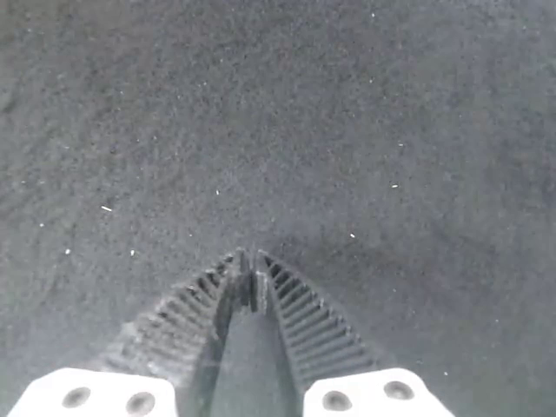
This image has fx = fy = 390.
<question>How distant is the surface at (534, 347) from the surface at (389, 114)?</question>
<answer>0.094 meters</answer>
<question>For this image, is the surface at (534, 347) less than 0.1 meters away from the camera?</question>
<answer>nope</answer>
<question>Let me know the depth of the surface at (39, 252).</question>
<answer>0.142 meters</answer>
<question>Distance of the surface at (70, 179) from the lens?</question>
<answer>0.144 meters</answer>
<question>The surface at (70, 179) from the surface at (63, 64), distance?</question>
<answer>0.043 meters</answer>
<question>From this vantage point, how far off is the surface at (63, 64)?</question>
<answer>0.147 meters</answer>
